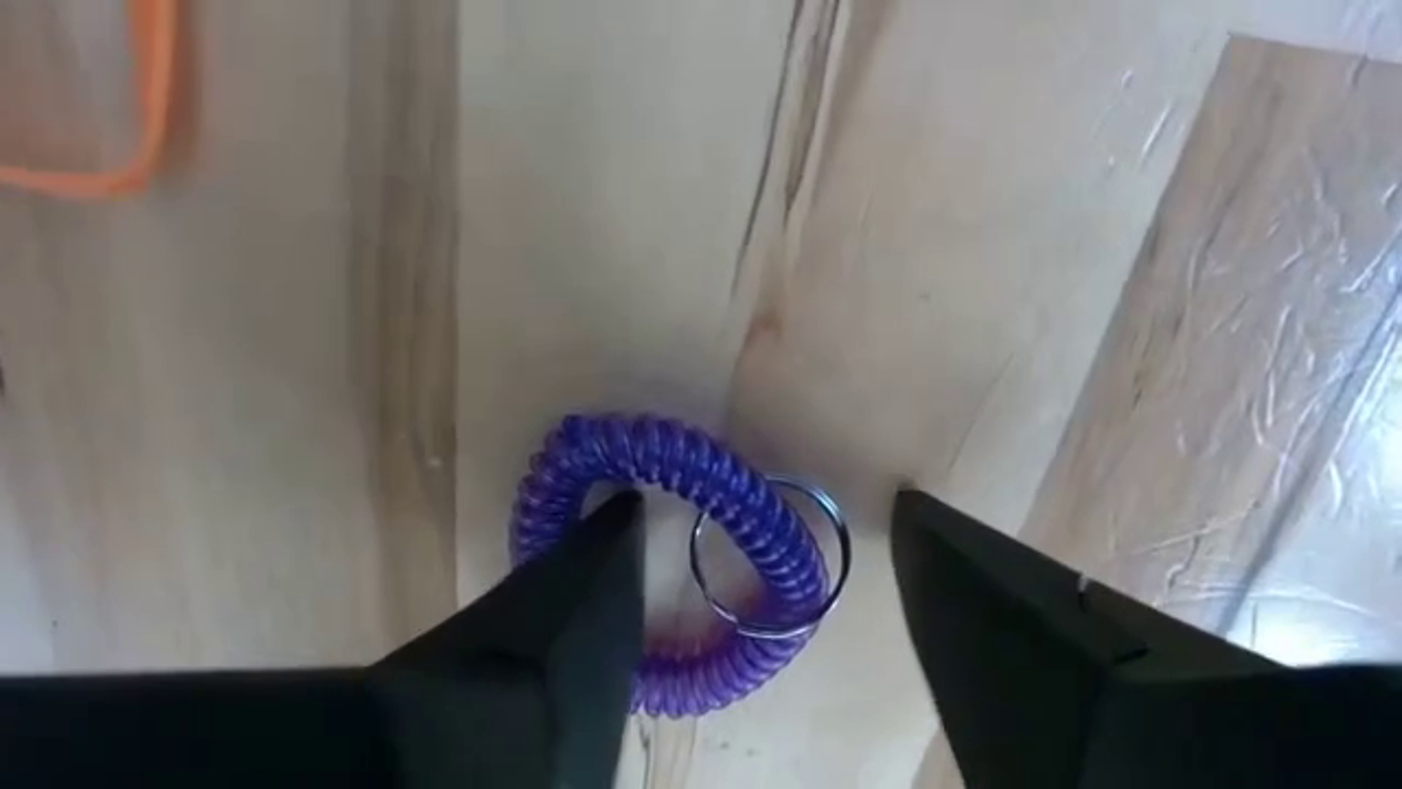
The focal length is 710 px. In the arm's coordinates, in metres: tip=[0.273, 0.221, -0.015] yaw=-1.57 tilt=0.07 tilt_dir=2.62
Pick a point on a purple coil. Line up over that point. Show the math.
Purple coil: pixel (625, 450)
Spot straight below the gripper: (784, 514)
Error right in the image ≈ -0.022 m
Error up in the image ≈ 0.017 m
Image right, in the arm's axes = (cos(yaw), sin(yaw)) = (cos(-1.57), sin(-1.57)) = (0.001, -1.000)
Image up, in the arm's axes = (-sin(yaw), cos(yaw)) = (1.000, 0.001)
Move = error right * image right + error up * image up = -0.022 * (0.001, -1.000) + 0.017 * (1.000, 0.001) = (0.017, 0.022) m
Goal = tip + move = (0.273, 0.221) + (0.017, 0.022) = (0.290, 0.243) m
Distance to move = sqrt(0.017^2 + 0.022^2) = 0.028 m
Lined up before the move (within 0.02 m)? 0.028 >= 0.02, so no
